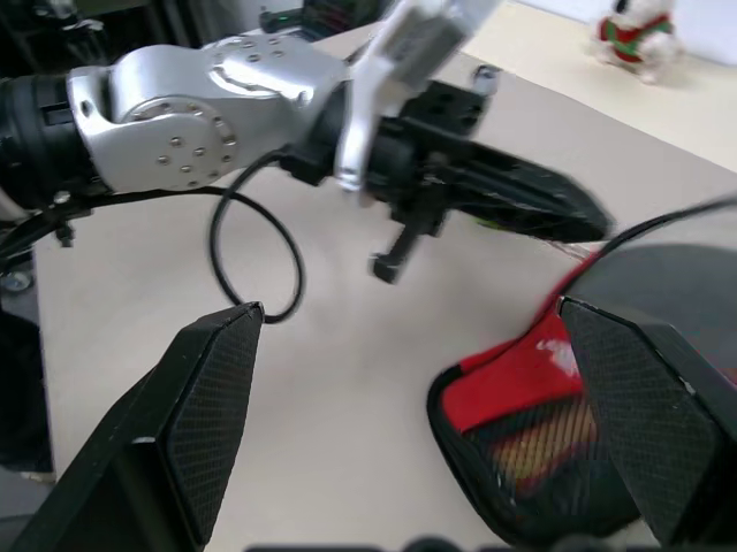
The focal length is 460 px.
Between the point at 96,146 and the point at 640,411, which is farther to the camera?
the point at 96,146

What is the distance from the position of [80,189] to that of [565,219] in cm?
22.4

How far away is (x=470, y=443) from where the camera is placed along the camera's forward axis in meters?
0.259

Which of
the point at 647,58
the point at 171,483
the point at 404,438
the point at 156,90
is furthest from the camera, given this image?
the point at 647,58

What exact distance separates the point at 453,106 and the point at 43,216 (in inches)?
8.03

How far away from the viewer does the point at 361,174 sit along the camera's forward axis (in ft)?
0.695

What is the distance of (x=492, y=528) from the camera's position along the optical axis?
23.5 centimetres

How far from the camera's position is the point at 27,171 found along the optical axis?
0.200m

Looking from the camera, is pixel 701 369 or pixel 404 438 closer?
pixel 701 369

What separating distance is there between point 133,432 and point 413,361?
24.8 cm

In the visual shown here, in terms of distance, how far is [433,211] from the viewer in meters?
0.223

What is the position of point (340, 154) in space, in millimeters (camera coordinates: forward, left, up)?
(212, 10, 57)

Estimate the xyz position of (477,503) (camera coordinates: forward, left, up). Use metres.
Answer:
(0.243, -0.062, -0.123)

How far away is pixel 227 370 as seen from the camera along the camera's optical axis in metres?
0.082

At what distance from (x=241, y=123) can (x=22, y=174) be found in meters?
0.099

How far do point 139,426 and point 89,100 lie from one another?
0.187 metres

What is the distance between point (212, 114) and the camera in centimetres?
20.2

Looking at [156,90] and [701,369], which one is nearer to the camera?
[701,369]

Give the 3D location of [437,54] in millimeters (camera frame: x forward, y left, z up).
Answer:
(178, -29, 87)

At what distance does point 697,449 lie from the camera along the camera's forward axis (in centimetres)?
6.2

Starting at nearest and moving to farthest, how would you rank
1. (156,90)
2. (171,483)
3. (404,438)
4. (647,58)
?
(171,483) < (156,90) < (404,438) < (647,58)

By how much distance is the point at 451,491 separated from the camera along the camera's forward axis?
245 mm

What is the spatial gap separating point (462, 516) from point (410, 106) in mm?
209
